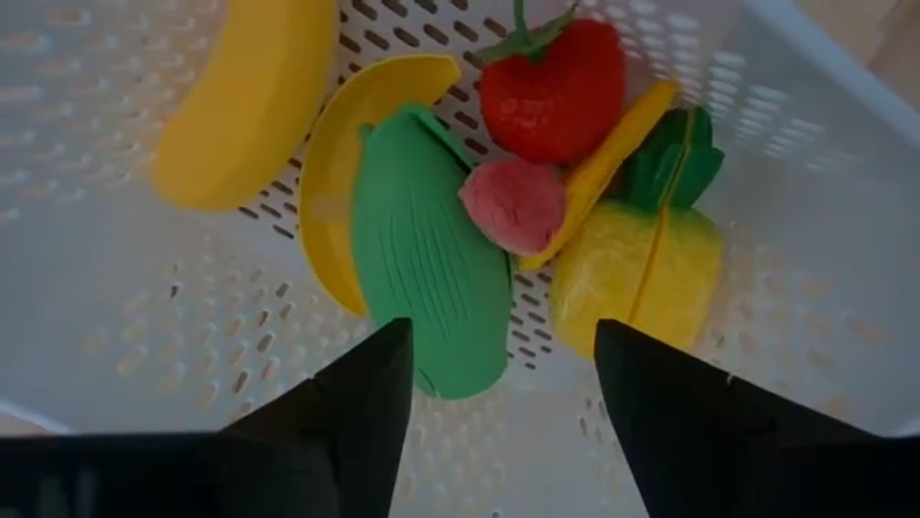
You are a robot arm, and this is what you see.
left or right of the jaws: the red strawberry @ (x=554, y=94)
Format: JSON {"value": "right"}
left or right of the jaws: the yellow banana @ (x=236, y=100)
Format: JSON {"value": "left"}
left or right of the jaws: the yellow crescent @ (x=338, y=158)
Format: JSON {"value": "left"}
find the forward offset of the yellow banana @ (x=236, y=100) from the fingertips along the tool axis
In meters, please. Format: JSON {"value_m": 0.033}
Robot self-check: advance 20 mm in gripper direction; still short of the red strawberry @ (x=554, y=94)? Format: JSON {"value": true}
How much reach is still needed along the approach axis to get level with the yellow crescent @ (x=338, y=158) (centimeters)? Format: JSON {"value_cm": 5.2}
